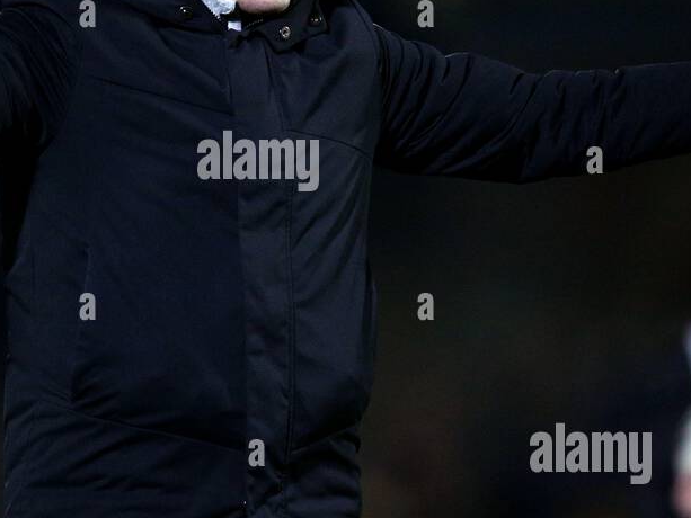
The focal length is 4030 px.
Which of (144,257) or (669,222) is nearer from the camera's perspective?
(144,257)

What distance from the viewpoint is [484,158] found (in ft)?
17.4

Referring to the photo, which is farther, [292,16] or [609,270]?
[609,270]

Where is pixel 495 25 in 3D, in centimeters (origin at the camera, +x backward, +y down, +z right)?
(-1042, -60, 39)

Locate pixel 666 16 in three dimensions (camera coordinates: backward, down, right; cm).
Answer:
(-1031, -62, 82)

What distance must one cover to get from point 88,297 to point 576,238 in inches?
227

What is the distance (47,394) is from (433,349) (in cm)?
522

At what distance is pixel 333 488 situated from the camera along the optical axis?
4.91 meters

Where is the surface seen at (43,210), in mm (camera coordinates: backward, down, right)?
(-4786, -58, -359)

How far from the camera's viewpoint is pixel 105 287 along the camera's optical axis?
4.70 m

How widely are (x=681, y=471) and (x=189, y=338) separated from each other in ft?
11.6

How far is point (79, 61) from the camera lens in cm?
481

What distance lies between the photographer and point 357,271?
4.98 metres

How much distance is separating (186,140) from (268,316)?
24 cm

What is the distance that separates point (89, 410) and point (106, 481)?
9 cm

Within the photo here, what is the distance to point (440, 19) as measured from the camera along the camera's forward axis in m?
10.3

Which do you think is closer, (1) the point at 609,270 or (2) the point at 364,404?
(2) the point at 364,404

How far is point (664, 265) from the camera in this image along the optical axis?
10.3 metres

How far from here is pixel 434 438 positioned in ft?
31.6

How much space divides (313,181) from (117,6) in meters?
0.32

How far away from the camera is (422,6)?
32.8 ft
